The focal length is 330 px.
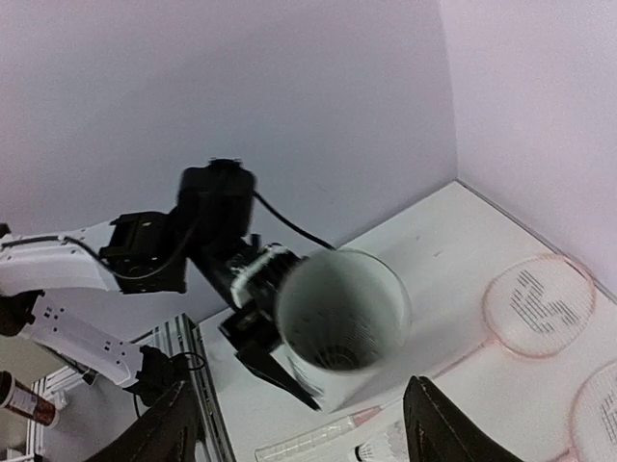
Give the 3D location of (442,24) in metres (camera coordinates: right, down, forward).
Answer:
(0.285, -0.418, 0.537)

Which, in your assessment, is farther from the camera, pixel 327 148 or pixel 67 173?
pixel 327 148

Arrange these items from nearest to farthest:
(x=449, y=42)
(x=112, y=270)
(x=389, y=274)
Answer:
(x=389, y=274) < (x=112, y=270) < (x=449, y=42)

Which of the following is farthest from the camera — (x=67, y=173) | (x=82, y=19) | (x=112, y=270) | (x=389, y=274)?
(x=67, y=173)

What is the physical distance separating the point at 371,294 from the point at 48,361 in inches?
36.22

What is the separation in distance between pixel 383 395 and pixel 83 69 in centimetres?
67.5

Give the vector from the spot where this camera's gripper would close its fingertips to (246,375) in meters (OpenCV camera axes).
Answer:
(-0.102, 0.217, 0.479)

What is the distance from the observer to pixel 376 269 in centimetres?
16.9

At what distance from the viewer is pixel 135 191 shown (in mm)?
505

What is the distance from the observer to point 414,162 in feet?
2.294

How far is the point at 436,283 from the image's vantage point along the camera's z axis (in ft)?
1.924

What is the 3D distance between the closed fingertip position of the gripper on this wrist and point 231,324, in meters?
0.177

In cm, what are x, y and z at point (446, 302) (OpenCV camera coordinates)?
(26.2, 12.9, 55.1)

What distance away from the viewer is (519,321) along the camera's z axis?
466mm

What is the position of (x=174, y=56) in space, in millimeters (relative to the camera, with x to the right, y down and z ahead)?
(-187, -258, 417)

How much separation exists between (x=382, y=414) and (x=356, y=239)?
1.288 feet

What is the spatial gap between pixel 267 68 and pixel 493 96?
0.428m

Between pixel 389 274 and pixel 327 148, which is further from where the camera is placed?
pixel 327 148

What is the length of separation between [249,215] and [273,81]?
0.987 feet

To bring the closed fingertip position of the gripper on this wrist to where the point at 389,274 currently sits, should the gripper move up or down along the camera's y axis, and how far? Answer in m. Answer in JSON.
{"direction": "up", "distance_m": 0.030}

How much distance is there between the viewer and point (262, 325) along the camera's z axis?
0.849 feet

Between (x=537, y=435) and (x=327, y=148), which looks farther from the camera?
(x=327, y=148)

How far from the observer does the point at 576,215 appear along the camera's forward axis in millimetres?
466

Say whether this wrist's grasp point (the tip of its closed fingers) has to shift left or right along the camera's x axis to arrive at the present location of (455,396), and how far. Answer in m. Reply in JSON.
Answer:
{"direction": "right", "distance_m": 0.236}

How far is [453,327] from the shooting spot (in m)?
0.512

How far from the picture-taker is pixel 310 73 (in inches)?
20.14

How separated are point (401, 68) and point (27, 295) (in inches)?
28.47
